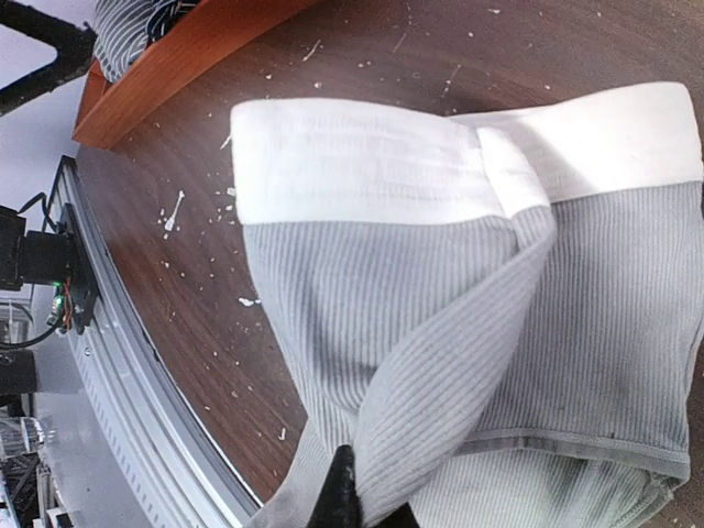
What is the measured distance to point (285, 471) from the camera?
0.574 ft

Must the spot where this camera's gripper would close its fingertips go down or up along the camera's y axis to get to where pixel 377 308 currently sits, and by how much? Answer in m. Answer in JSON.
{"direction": "up", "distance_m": 0.043}

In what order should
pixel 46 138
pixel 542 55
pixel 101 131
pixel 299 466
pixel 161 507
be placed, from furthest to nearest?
pixel 46 138 > pixel 101 131 > pixel 161 507 > pixel 299 466 > pixel 542 55

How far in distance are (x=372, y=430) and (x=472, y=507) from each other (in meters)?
0.09

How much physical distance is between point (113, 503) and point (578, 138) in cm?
49.6

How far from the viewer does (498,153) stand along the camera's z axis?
0.10 m

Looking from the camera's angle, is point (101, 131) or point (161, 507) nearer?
point (161, 507)

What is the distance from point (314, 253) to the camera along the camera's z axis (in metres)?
0.10

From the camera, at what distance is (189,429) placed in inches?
8.77

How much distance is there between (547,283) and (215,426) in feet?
0.66

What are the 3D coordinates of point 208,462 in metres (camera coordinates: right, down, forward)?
(-0.099, 0.134, 0.211)

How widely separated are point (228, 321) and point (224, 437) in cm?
7.3

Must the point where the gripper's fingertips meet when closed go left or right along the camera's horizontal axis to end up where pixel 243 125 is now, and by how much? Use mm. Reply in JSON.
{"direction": "left", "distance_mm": 35}

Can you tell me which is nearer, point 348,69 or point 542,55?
point 542,55

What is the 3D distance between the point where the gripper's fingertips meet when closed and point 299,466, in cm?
8.6

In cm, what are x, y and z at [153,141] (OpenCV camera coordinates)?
(-17.8, -10.5, 28.3)

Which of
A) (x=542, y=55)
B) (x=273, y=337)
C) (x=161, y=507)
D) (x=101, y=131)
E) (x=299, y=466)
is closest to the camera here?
(x=542, y=55)

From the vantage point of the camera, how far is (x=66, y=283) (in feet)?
1.11

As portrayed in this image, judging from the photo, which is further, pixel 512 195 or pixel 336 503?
pixel 512 195

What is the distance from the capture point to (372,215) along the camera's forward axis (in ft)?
0.32

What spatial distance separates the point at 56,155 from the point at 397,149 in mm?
620

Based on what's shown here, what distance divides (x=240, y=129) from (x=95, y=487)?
18.84 inches

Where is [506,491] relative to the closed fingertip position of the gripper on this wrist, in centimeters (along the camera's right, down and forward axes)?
(5.4, 3.1, 2.2)

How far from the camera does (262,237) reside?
10.1 centimetres

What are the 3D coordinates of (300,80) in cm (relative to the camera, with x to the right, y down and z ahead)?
(-3.2, -10.3, 19.6)

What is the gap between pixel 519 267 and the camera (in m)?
0.08

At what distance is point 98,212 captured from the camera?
1.116 ft
